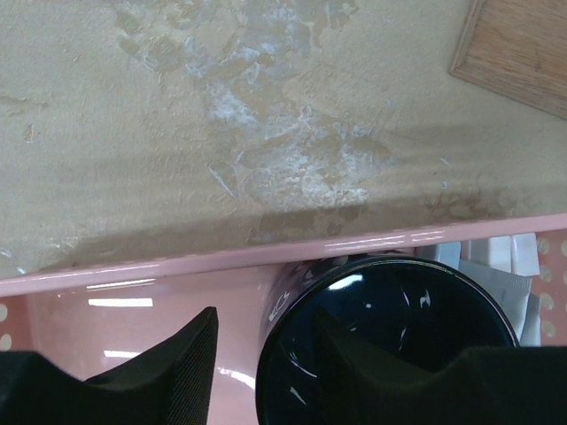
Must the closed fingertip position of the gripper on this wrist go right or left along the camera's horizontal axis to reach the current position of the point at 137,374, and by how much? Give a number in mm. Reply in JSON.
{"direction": "left", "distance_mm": 22}

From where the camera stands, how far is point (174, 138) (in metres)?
0.202

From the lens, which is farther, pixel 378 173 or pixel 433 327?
pixel 378 173

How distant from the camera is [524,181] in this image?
0.727 ft

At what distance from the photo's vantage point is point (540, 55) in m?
0.206

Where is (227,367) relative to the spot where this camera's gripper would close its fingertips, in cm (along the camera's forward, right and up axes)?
(6.0, -2.3, -4.6)

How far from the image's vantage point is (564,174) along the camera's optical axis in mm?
224

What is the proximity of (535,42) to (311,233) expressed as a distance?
15.5cm

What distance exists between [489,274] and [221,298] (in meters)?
0.139

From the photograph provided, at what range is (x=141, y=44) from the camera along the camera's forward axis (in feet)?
0.653

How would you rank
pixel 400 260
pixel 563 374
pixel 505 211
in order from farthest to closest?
pixel 505 211 > pixel 400 260 > pixel 563 374

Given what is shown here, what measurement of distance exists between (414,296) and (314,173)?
0.093m

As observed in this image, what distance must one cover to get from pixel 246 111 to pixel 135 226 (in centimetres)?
8.5

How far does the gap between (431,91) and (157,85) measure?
0.149m

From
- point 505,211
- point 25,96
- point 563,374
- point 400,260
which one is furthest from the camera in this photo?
point 505,211

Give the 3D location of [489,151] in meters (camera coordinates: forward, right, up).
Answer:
(0.219, 0.116, 0.034)

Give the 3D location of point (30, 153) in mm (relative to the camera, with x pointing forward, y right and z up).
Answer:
(195, -132, 31)

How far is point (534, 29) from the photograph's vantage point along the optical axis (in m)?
0.205

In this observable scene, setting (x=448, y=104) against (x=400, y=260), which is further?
(x=448, y=104)

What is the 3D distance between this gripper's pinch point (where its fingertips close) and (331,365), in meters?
0.053

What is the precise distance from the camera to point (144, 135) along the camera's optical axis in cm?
20.1

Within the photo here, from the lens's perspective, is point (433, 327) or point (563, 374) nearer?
point (563, 374)

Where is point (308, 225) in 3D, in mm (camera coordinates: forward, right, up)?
(210, 14, -7)

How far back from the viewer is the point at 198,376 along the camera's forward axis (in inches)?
3.79

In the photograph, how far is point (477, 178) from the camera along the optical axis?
0.718 feet

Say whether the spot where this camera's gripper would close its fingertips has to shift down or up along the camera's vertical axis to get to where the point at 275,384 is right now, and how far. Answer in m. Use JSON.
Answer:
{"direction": "down", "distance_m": 0.021}

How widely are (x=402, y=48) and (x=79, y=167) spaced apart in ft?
0.607
